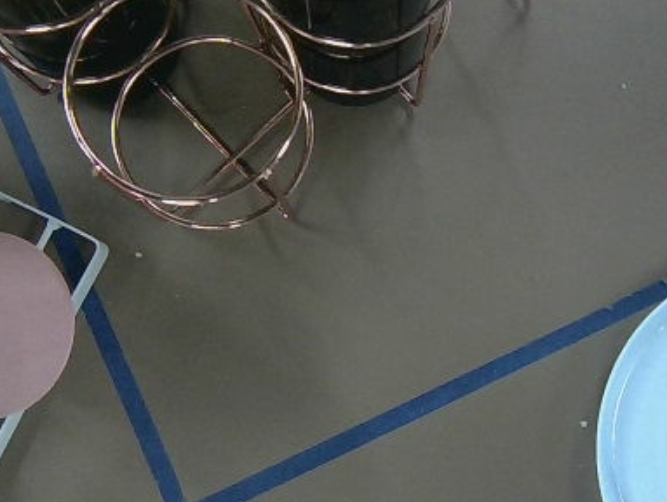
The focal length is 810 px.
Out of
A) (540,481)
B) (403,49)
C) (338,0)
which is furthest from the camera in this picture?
(540,481)

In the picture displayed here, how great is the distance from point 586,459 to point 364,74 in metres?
0.216

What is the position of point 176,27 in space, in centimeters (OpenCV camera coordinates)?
(-7.9, -11.4, 42.1)

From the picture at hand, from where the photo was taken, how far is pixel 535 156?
413 mm

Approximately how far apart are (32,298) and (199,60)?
161 millimetres

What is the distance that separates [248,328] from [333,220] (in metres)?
0.068

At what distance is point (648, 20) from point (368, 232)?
19.0cm

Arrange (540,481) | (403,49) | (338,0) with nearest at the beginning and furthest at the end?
1. (338,0)
2. (403,49)
3. (540,481)

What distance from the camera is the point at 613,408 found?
0.391 metres

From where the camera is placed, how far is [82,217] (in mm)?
413

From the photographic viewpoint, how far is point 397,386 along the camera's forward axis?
0.400 metres

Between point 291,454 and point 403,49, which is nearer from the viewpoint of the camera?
point 403,49

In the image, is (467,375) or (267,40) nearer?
(267,40)

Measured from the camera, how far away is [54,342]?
1.088ft

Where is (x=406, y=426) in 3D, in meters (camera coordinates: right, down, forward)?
(0.036, 0.086, 0.397)

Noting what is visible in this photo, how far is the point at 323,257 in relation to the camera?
409 mm

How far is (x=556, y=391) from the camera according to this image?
398 mm

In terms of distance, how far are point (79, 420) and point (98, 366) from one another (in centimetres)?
2.7

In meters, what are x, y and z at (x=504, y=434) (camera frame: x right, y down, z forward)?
(0.084, 0.091, 0.396)

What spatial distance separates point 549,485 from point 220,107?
0.251 metres

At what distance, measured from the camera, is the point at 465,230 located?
0.409 metres

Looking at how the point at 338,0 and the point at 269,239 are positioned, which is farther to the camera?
the point at 269,239

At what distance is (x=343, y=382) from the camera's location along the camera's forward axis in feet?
1.314
